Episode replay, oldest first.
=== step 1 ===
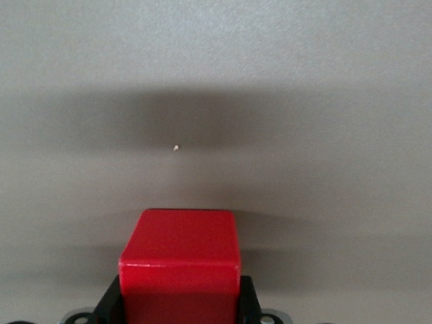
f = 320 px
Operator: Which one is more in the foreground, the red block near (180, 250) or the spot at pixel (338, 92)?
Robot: The red block near (180, 250).
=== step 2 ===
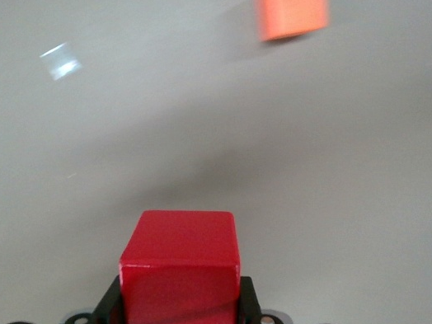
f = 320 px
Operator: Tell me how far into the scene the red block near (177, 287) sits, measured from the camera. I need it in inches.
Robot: Roughly 5.1 inches.
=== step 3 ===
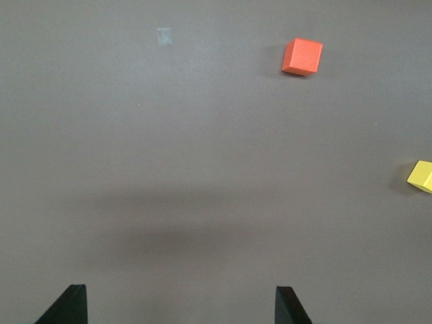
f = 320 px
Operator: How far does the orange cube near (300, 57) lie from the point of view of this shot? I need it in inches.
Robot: Roughly 21.9 inches.
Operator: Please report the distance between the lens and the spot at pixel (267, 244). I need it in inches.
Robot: Roughly 25.7 inches.
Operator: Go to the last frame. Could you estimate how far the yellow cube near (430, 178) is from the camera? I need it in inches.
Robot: Roughly 24.4 inches.
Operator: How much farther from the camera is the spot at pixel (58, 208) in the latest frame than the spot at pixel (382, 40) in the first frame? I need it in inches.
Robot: 17.6 inches.
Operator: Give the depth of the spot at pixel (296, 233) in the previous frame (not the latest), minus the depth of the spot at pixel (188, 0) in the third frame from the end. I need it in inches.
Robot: 11.4 inches.
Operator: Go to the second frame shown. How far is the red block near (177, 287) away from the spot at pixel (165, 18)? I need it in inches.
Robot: Roughly 11.7 inches.
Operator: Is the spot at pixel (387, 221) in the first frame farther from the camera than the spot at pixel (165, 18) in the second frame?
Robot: Nope.
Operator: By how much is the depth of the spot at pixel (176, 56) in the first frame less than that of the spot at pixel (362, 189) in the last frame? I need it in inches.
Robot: 19.9 inches.
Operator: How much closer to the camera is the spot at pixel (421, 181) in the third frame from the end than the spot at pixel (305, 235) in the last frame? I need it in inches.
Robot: 19.2 inches.
